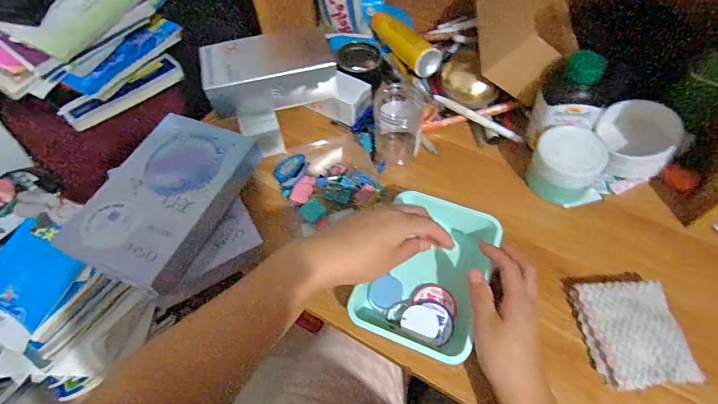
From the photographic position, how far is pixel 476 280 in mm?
394

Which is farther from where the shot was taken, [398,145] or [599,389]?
[398,145]

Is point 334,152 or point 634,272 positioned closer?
point 634,272

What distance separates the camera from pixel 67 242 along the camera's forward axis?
431mm

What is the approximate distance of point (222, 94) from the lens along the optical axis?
498 mm

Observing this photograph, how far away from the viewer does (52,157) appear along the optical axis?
2.246 feet

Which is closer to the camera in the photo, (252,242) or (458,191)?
(252,242)

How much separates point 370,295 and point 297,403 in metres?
0.22

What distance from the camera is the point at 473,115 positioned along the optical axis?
55.6 centimetres

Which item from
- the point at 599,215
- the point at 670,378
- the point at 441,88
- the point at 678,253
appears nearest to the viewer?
the point at 670,378

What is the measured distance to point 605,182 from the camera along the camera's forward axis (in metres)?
0.51

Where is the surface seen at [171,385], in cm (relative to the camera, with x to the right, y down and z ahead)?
(-15.2, 14.9, 32.2)

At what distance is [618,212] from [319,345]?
1.442 ft

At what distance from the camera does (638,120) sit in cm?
53.4

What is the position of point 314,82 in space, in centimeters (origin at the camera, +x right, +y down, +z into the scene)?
(-6.0, -16.1, 52.6)

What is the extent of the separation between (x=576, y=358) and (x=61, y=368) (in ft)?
2.94

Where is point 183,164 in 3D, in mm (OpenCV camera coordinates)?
(-208, -45, 468)

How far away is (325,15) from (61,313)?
2.418 ft

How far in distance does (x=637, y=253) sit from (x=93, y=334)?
94.2cm

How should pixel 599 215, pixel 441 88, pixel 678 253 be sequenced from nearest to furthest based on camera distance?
pixel 678 253
pixel 599 215
pixel 441 88

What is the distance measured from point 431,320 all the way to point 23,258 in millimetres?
837

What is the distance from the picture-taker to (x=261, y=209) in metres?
0.54

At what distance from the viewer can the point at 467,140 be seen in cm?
56.5
